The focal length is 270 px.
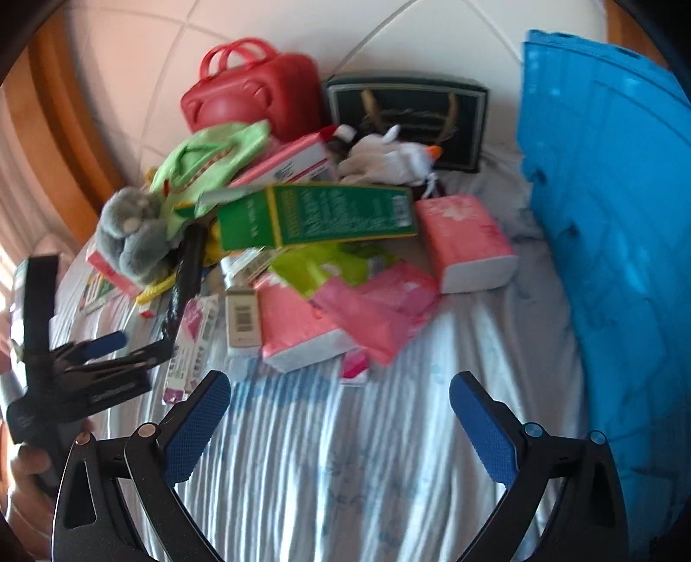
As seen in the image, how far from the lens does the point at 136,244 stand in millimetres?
243

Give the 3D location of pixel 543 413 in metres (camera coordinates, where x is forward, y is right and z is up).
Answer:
(0.180, 0.192, -0.113)

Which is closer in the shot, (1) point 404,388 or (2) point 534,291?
(1) point 404,388

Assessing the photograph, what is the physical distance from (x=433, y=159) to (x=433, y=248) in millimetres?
124

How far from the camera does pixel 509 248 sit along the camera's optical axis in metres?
0.22

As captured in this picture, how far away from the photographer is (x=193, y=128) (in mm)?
378

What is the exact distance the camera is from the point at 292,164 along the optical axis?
0.776 feet

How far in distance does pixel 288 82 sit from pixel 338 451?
486 millimetres

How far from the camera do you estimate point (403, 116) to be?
0.35 metres

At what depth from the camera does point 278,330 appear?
215 mm

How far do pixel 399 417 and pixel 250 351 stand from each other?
5.36 inches

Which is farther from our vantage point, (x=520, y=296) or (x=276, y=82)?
(x=276, y=82)

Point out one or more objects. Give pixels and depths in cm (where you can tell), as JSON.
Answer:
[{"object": "green box", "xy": [314, 216], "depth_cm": 18.6}, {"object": "blue plastic crate", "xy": [604, 216]}, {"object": "dark framed box", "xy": [410, 112], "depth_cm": 34.2}, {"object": "red handbag", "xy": [255, 95], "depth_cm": 31.3}]

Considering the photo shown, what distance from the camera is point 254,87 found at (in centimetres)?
30.0

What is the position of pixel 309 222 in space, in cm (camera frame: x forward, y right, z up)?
(18.4, -2.3, 5.1)

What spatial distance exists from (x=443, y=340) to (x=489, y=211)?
0.23 metres

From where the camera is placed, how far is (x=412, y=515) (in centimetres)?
15.1
